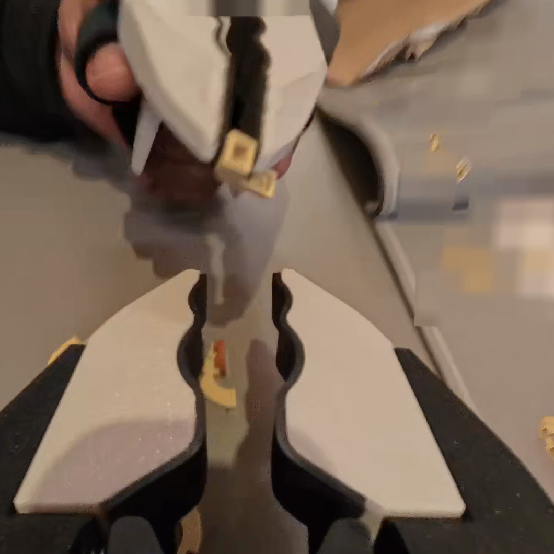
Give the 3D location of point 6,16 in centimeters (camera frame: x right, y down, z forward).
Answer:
(-15.0, -14.1, 23.0)

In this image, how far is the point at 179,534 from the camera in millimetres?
152

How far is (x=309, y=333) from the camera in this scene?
0.100 m

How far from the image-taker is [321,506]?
0.222 ft

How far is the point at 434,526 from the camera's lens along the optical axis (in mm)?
61

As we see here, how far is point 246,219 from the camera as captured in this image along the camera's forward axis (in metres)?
0.259

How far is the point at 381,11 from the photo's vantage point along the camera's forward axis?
423 millimetres

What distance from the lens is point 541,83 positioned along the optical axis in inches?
14.29

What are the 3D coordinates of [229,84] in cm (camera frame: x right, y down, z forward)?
(-1.3, -4.7, 10.8)

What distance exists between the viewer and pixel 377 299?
0.749 ft

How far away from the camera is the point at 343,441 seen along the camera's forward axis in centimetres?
7.2

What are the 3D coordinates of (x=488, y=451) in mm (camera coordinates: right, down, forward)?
(36, 31, 74)
